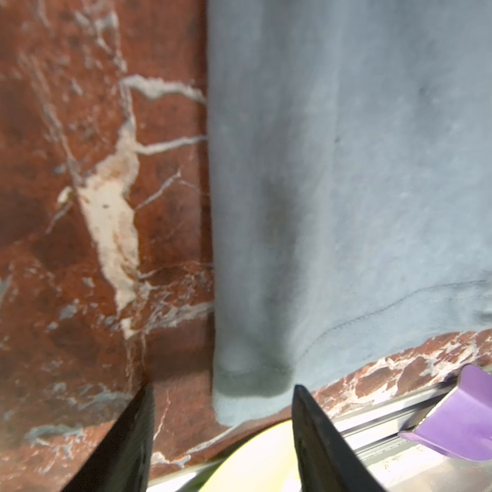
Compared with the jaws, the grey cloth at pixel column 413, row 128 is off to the right.
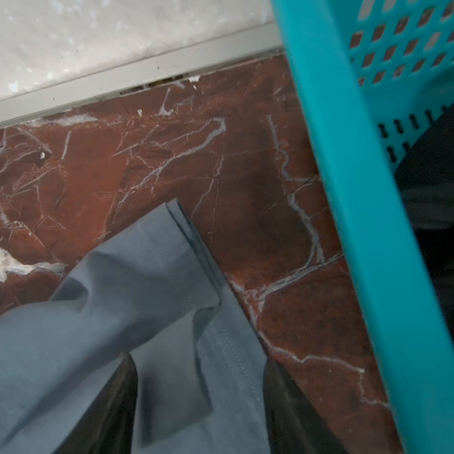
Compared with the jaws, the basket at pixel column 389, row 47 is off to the right.
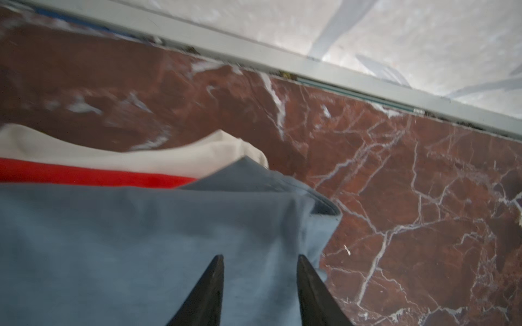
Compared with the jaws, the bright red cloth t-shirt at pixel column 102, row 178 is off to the left.
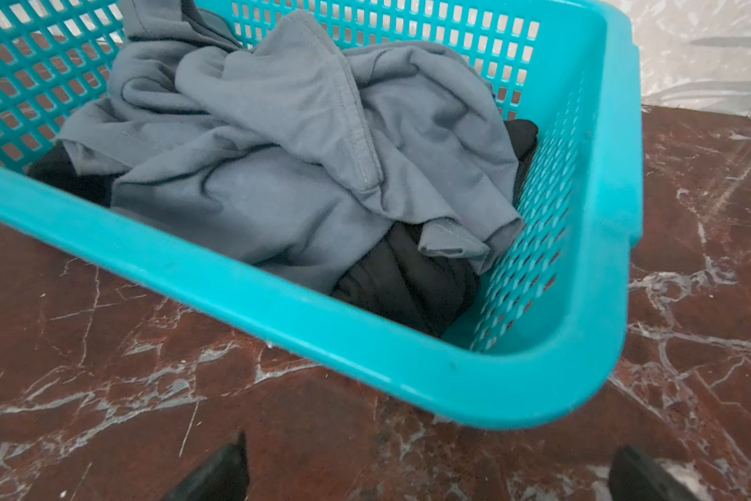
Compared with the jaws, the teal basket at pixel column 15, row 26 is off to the left.
